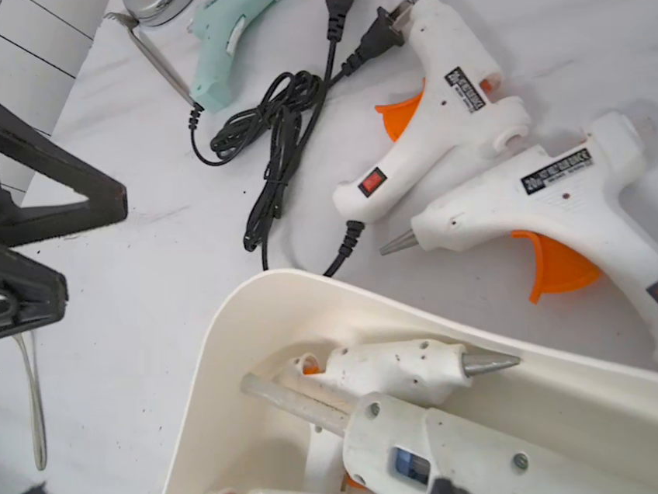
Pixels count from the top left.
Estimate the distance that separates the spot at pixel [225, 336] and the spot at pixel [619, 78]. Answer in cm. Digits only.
23.2

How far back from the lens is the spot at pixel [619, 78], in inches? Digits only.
11.0

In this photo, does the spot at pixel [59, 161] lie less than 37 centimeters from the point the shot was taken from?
Yep.

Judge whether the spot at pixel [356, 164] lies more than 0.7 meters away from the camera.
Nope.

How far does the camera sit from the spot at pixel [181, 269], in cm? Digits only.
42.1

